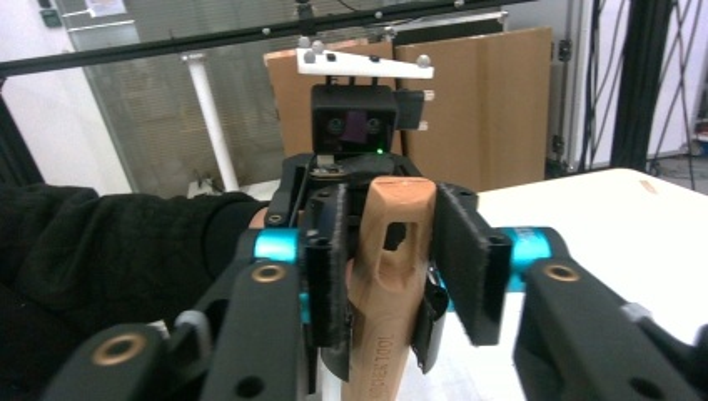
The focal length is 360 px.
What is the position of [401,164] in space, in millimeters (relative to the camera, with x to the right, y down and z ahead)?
(27, -20, 208)

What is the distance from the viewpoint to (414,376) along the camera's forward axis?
307mm

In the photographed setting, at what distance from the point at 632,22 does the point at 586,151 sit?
427 mm

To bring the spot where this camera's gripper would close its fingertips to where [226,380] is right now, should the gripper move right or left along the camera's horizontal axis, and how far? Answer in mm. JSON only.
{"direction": "left", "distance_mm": 25}

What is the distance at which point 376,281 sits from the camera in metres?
0.095

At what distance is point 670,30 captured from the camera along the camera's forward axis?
1160 millimetres

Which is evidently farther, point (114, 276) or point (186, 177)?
point (186, 177)

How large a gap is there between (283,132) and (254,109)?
0.848m

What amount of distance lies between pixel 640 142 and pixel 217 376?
1.636 meters

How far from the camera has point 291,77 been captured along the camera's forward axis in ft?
5.860

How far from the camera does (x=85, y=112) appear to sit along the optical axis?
2320 mm

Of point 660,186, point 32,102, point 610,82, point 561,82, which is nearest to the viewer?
point 660,186

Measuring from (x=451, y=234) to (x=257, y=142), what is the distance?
2.739 metres

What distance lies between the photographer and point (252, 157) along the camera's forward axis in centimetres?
272.1

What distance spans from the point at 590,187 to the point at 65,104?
9.355 ft

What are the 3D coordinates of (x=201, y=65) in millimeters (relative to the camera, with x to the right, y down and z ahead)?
(-861, -753, 2034)

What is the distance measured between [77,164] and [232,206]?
8.998ft

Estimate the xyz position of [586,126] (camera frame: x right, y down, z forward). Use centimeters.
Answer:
(79.7, -25.2, 123.5)

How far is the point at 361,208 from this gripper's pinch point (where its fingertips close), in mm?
79

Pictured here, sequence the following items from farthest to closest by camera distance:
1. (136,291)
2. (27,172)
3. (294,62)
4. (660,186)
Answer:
(294,62)
(27,172)
(660,186)
(136,291)

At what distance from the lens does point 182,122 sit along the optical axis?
8.167 feet

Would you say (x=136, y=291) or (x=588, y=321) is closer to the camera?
(x=588, y=321)

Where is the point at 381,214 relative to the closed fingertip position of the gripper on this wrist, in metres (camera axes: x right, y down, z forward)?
(-0.002, -0.003, -0.020)

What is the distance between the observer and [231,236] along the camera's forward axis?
11.84 inches

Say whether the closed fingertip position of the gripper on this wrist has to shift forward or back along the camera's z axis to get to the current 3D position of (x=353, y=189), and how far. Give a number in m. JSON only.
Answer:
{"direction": "forward", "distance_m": 0.076}

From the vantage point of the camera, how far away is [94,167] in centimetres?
244.1

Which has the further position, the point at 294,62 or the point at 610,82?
the point at 294,62
